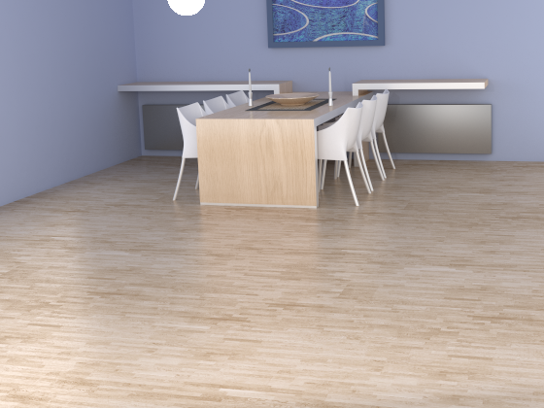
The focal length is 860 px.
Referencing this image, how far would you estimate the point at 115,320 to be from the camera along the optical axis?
4558 millimetres

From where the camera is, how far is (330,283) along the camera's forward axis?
16.4 feet

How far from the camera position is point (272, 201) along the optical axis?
7.00 m

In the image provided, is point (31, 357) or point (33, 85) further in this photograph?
point (33, 85)

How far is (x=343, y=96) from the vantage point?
8.46 meters

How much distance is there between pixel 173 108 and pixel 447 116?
302 cm

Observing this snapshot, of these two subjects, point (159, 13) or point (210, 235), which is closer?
point (210, 235)

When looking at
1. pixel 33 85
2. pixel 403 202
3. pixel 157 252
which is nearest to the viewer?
pixel 157 252

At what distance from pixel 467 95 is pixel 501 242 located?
326 cm

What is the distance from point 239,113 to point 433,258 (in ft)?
8.55

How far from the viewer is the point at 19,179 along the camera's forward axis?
7716 mm

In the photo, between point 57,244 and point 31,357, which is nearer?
point 31,357

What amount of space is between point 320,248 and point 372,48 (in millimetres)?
3689

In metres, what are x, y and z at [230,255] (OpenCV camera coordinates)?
(-0.27, 0.33, 5.65)

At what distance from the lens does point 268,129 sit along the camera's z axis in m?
6.88

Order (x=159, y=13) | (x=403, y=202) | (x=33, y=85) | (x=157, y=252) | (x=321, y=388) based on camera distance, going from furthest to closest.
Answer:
(x=159, y=13), (x=33, y=85), (x=403, y=202), (x=157, y=252), (x=321, y=388)

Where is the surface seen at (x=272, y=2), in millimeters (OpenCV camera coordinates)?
(3, -2121, 8963)

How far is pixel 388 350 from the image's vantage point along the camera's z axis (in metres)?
3.99

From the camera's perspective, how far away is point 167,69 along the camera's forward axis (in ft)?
31.4

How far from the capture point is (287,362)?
3905 millimetres

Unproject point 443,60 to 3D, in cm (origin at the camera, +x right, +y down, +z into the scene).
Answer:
(174, -145, 860)

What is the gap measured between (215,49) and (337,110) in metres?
2.40

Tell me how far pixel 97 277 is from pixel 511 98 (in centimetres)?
491
